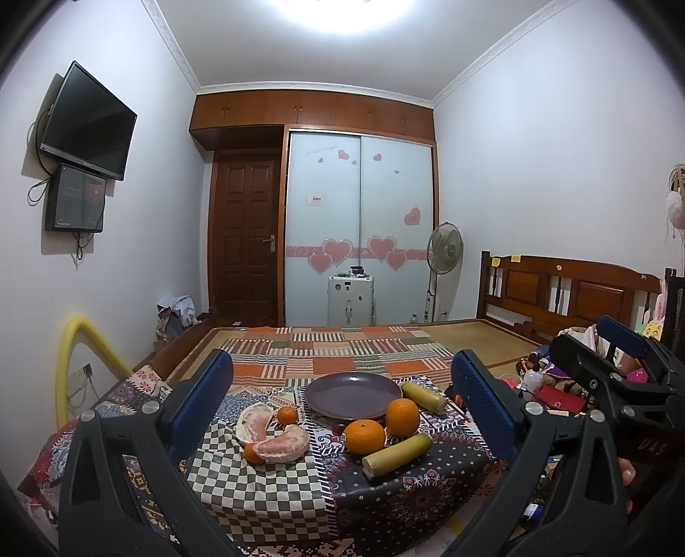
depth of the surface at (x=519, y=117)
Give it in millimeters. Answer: Approx. 1239 millimeters
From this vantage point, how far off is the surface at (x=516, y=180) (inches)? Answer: Approx. 55.0 inches
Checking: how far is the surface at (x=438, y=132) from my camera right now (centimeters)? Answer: Approx. 239.1 centimeters
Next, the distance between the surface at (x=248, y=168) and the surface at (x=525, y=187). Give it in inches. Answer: Approx. 110.1 inches
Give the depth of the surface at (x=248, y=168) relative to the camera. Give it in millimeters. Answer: Approx. 2774 millimeters
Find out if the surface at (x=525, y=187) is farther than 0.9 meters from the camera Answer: Yes
